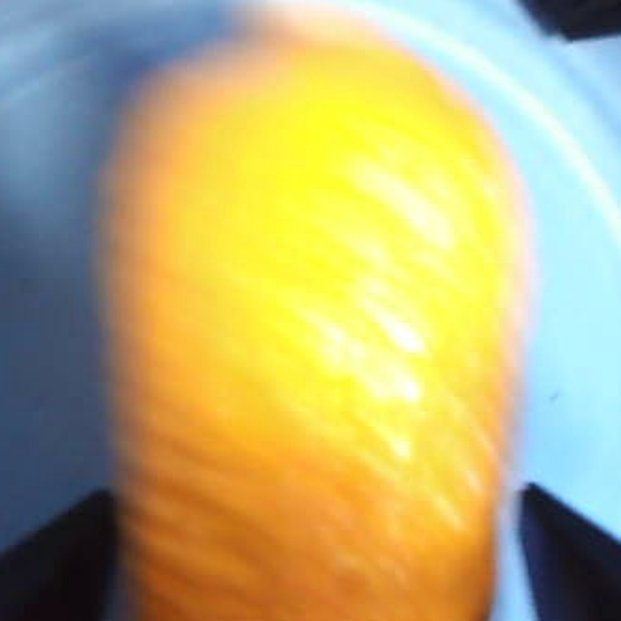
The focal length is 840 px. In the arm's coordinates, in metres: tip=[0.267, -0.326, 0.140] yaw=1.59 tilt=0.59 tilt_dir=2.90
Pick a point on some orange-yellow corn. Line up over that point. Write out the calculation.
Orange-yellow corn: pixel (317, 403)
Going straight down, the gripper lands at: (326, 510)
Offset right in the image ≈ -0.004 m
Offset up in the image ≈ 0.013 m
Image right, in the arm's axes = (cos(yaw), sin(yaw)) = (cos(1.59), sin(1.59)) = (-0.019, 1.000)
Image up, in the arm's axes = (-sin(yaw), cos(yaw)) = (-1.000, -0.019)
Move = offset right × image right + offset up × image up = -0.004 × (-0.019, 1.000) + 0.013 × (-1.000, -0.019) = (-0.013, -0.004) m
New position = tip + move = (0.267, -0.326) + (-0.013, -0.004) = (0.254, -0.330) m
Length of the move = √((-0.013)² + (-0.004)²) = 0.014 m
Lined up to begin with (within 0.02 m)? 0.014 < 0.02, so yes
